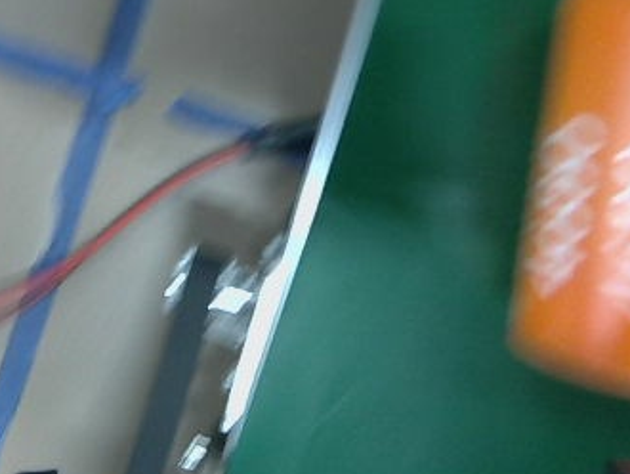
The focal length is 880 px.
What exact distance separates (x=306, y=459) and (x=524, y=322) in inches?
2.43

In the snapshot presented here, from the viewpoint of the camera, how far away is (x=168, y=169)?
0.284 metres

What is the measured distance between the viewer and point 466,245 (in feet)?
0.681

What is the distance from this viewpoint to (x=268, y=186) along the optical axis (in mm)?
286

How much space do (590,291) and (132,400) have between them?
0.166 metres

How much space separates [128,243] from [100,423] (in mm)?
64

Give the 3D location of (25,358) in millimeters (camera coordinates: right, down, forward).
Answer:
(-98, 41, 298)

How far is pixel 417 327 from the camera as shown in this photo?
0.212m

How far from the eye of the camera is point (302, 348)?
0.214m

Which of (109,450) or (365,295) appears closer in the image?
(365,295)

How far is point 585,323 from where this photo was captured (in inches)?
7.89

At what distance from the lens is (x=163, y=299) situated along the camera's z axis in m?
0.294

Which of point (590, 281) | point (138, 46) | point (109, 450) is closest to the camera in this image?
point (590, 281)

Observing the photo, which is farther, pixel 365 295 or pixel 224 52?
pixel 224 52

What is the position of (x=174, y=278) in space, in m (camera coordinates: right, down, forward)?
(-0.047, 0.014, 0.292)

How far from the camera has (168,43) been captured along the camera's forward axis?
27.5 centimetres

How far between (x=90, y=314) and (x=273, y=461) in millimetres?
104

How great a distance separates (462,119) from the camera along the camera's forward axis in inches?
7.95

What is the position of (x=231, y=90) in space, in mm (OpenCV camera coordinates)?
(-27, -47, 279)

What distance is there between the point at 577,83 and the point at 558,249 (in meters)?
0.037

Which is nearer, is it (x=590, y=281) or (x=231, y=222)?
(x=590, y=281)

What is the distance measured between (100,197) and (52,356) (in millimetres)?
58

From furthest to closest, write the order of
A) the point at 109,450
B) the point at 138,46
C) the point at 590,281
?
the point at 109,450, the point at 138,46, the point at 590,281
